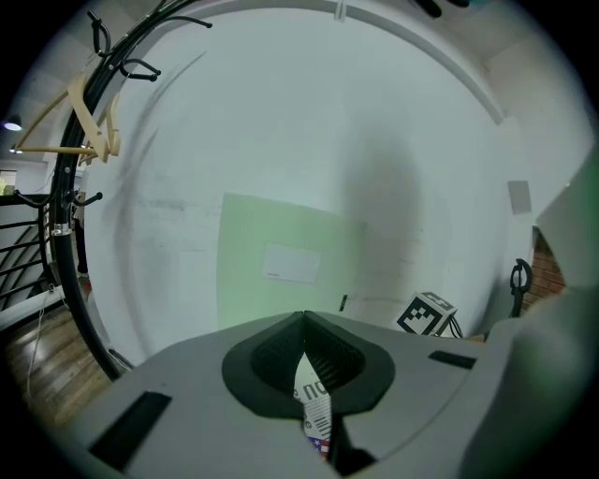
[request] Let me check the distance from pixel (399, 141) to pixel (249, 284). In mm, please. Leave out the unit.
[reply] 484
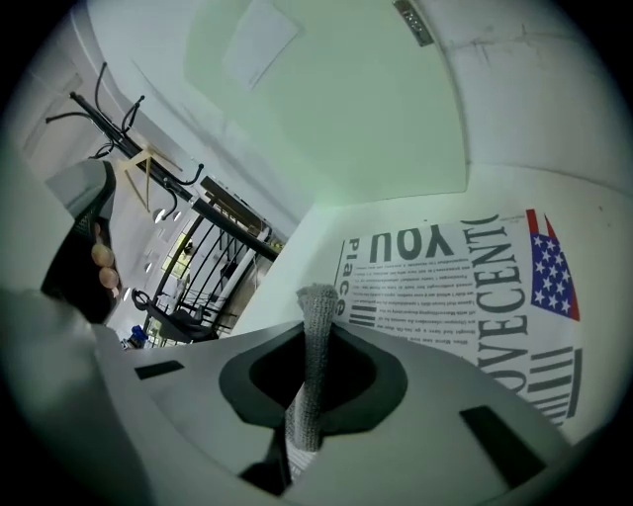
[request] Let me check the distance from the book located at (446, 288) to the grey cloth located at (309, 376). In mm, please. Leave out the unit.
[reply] 102
